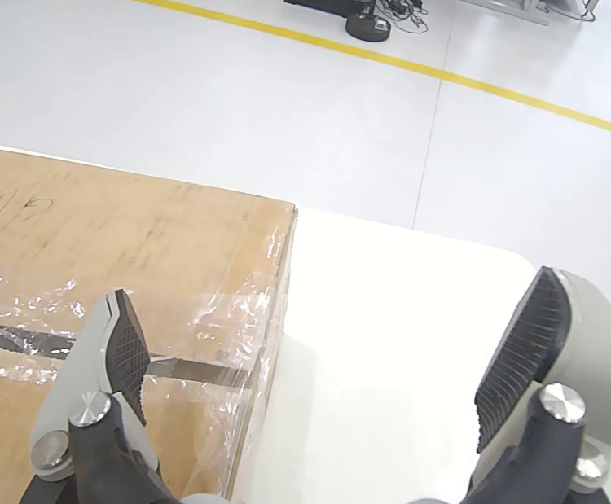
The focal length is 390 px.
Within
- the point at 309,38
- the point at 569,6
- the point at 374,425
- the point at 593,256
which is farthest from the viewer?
the point at 569,6

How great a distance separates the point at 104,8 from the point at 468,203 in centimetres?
201.5

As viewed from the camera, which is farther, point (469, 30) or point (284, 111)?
point (469, 30)

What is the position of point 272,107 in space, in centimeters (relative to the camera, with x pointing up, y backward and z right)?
(57.1, -164.5, -13.6)

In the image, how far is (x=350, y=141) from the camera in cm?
156.7

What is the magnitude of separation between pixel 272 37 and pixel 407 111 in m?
0.83

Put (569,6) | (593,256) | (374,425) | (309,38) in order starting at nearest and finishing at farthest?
(374,425), (593,256), (309,38), (569,6)

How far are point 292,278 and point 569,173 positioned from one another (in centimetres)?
166.4

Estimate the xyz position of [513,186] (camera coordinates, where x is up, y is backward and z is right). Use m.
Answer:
(0.234, -1.510, 0.807)

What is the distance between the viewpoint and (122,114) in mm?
1515

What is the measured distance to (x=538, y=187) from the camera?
5.007 ft

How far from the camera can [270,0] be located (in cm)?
229.6

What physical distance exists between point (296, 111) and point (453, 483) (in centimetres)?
154.0

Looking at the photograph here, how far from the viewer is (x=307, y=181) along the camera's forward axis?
4.601 feet

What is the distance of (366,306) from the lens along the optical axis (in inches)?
15.60

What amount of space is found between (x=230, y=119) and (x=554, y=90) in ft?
5.67

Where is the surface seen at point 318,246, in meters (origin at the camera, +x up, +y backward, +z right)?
(-0.001, -0.439, 0.015)

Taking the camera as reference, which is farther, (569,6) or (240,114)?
(569,6)

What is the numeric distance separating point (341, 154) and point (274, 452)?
1.31m

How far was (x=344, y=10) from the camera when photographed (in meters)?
2.26

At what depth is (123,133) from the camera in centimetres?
145.1

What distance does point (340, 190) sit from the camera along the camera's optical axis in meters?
1.39

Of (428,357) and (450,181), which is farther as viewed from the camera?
(450,181)
